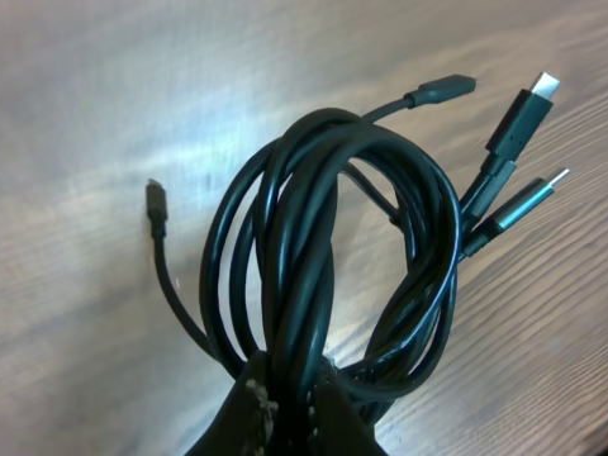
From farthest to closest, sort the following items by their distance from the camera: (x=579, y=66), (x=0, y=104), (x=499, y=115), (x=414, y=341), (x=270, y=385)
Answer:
(x=579, y=66) > (x=499, y=115) > (x=0, y=104) > (x=414, y=341) > (x=270, y=385)

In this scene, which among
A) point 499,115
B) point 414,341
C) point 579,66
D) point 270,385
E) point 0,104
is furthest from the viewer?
point 579,66

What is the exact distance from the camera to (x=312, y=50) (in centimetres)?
29.8

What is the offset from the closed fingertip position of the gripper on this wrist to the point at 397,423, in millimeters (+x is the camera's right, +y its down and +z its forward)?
(72, 113, 214)

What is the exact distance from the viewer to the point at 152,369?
263 mm

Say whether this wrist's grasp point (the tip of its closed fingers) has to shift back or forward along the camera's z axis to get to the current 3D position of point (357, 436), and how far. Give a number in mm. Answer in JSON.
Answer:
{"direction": "back", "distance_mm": 36}

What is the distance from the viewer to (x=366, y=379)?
13.4 centimetres

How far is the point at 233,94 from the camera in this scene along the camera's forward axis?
282mm

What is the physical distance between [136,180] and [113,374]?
0.406ft

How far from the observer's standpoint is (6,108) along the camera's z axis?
0.800 ft

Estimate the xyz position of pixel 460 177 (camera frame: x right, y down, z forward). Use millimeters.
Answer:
(124, -40, 328)

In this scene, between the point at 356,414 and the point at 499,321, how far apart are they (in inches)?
12.33

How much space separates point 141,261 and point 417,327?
18.9 centimetres

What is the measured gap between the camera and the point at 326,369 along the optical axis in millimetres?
84

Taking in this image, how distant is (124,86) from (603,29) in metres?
0.413

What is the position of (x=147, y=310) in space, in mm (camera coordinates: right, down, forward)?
(-101, 53, 263)

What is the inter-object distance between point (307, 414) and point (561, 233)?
0.354 meters

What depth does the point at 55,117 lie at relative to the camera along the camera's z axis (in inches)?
9.88

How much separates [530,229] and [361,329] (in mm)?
170

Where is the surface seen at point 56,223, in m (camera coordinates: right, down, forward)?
(-0.153, -0.003, 0.250)

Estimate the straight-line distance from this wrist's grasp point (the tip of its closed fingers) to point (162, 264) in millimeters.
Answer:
189

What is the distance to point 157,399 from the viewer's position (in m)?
0.263

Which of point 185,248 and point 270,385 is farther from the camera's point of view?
point 185,248

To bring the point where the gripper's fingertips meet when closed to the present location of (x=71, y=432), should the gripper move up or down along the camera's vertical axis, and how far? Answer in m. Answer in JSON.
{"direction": "down", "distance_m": 0.092}

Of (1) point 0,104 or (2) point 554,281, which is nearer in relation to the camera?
(1) point 0,104

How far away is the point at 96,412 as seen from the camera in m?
0.253

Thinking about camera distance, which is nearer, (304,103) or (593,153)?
(304,103)
